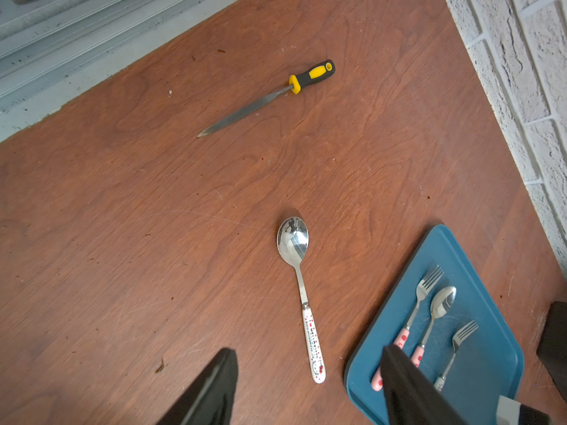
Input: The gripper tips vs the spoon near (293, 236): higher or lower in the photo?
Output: lower
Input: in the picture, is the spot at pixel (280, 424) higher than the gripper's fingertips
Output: no
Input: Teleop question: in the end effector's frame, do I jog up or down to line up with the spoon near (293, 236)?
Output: down
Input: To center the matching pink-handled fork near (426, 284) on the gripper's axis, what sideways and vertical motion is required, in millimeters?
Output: right 174 mm, then down 160 mm
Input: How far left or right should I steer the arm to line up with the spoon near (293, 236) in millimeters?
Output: left 19 mm
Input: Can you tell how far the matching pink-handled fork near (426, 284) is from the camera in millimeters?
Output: 361 mm
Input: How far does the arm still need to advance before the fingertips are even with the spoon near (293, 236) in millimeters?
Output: 155 mm
